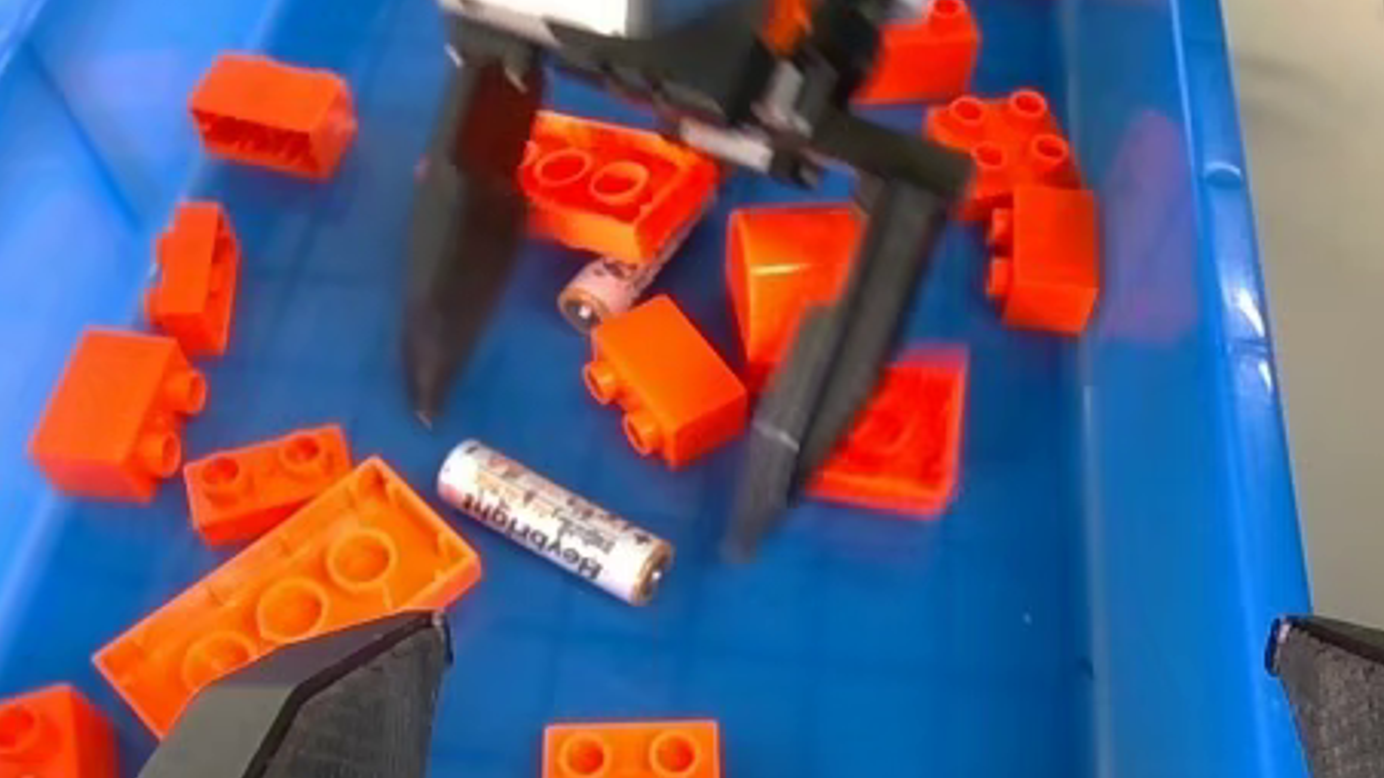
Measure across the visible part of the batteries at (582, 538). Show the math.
Actual size: about 4.8 cm
Edges: (442, 463), (661, 580)
Size in the image = sqrt((661 - 442)^2 + (580 - 463)^2) = 248 px
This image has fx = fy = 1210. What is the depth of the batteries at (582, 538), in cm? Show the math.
Depth = focal length * actual size / size in the image = 1210 * 4.8 / 248 = 23.4 cm
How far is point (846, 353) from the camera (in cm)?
21.6
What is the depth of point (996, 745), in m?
0.22
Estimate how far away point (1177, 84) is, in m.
0.22
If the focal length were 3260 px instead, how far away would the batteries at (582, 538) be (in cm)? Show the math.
Depth = focal length * actual size / size in the image = 3260 * 4.8 / 248 = 63.1 cm
